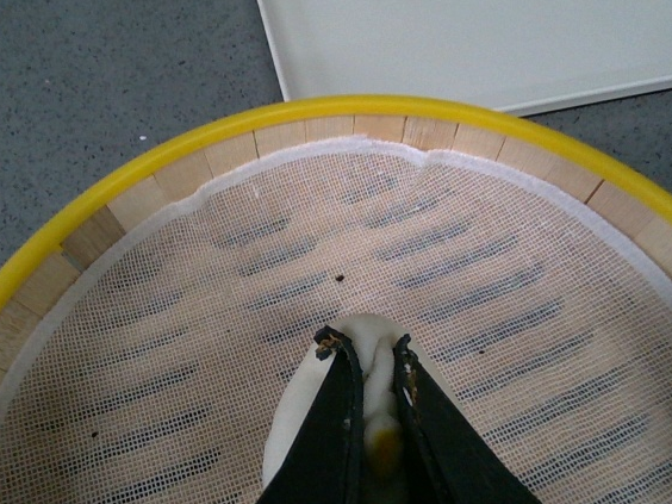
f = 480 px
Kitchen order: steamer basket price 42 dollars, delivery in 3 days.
**Question:** closer one? the grey table at column 87, row 67 / the point at column 616, row 155
**Answer:** point at column 616, row 155

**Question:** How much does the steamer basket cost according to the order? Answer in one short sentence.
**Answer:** The steamer basket costs 42 dollars.

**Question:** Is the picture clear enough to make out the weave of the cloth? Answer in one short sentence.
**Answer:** Yes, the picture is clear enough to see the weave of the cloth.

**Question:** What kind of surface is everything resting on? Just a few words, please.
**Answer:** A speckled grey tabletop

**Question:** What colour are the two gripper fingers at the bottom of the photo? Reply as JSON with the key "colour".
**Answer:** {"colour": "black"}

